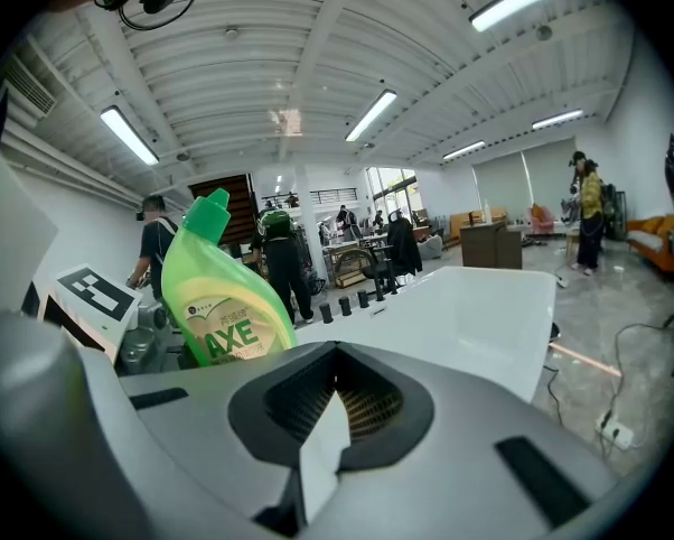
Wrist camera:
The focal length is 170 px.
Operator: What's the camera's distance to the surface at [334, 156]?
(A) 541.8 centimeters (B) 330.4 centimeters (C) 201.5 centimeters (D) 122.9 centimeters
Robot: B
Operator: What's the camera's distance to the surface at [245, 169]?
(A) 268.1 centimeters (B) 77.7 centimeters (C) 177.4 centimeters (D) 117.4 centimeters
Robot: A
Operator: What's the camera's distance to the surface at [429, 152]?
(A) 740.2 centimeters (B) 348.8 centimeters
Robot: B
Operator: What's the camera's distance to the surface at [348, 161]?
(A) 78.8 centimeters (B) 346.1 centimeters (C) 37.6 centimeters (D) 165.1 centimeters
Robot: B
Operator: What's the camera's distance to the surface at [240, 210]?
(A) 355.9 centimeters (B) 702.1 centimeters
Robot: A
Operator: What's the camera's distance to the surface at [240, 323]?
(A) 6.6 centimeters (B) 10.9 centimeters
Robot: B
